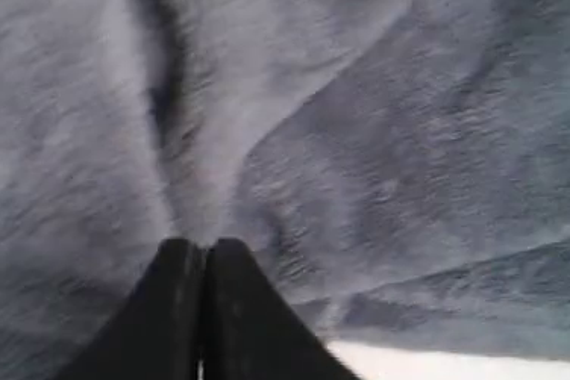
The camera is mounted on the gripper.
sideways offset of the towel at (14,18) from fingertips: Left: 3.7 cm
the towel at (14,18) axial distance ahead of gripper: 4.9 cm
